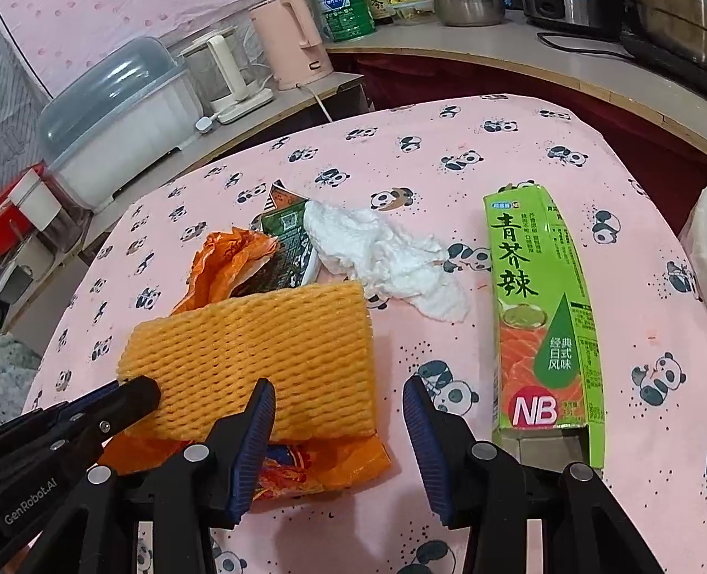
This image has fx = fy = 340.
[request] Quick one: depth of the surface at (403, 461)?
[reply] 141 mm
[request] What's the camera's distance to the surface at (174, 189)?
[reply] 456 mm
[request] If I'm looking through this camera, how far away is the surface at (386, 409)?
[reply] 160 mm
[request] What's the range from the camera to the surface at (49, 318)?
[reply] 544 mm
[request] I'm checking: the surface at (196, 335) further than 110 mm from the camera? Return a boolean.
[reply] True
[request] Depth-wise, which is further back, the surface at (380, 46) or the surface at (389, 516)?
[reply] The surface at (380, 46)
